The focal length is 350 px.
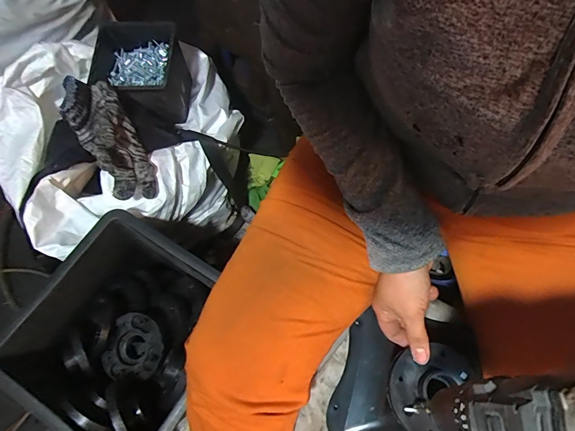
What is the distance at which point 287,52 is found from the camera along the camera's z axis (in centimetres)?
32.0

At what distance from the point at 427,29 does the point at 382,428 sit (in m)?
0.41

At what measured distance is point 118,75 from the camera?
2.022ft

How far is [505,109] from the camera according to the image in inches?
7.55

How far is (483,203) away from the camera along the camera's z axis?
1.120 ft

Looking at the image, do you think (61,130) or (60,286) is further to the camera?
(61,130)

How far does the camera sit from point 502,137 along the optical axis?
202 millimetres

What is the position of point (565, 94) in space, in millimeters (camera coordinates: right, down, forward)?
(142, -62, 180)

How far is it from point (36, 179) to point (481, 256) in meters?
0.65

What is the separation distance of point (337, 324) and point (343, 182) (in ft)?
0.52

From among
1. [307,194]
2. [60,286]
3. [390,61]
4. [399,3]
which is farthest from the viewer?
[60,286]

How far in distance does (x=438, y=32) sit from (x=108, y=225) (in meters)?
0.50

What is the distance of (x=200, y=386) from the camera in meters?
0.35

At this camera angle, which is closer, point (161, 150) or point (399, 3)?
point (399, 3)

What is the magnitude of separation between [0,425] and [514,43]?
1.04m

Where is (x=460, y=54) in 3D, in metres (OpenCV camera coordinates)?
(0.090, -0.084, 0.183)

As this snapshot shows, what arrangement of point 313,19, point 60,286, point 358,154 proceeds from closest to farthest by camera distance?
point 313,19
point 358,154
point 60,286

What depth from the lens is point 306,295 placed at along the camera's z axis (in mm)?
363

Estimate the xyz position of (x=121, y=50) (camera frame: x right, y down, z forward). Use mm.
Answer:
(-298, -295, 631)

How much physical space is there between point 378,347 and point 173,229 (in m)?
0.42

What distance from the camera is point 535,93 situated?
186 mm

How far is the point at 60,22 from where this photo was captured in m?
0.77

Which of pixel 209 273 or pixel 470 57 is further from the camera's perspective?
pixel 209 273
